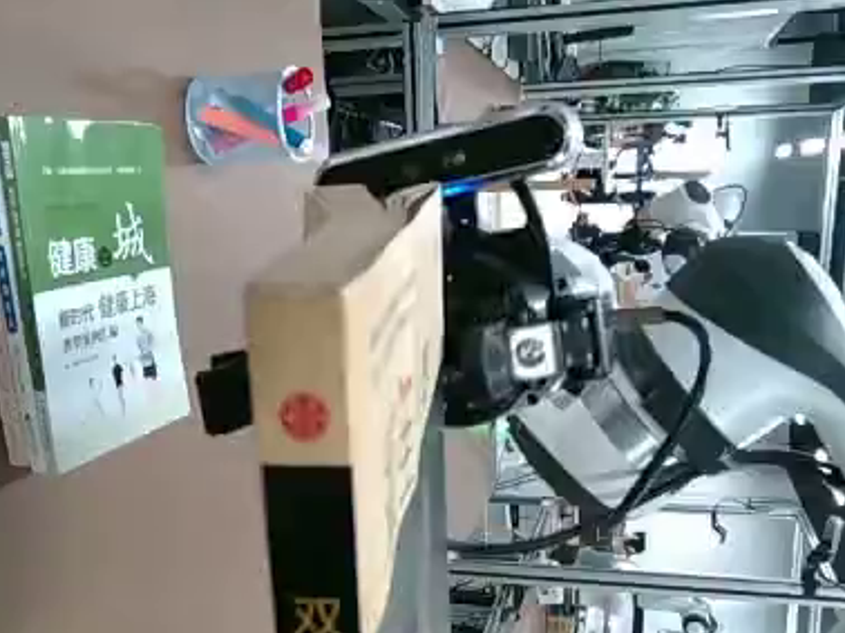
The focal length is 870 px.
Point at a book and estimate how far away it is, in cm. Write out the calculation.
Pixel: (81, 180)
Opposite edges: (77, 120), (111, 447)
Apparent span = √((111 - 77)² + (447 - 120)²) = 329 px
Real span ≈ 23.4 cm
Distance = focal length · real span / apparent span = 870 · 23.4 / 329 = 61.9 cm
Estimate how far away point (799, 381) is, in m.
0.45
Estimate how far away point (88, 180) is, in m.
0.61
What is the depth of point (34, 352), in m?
0.58
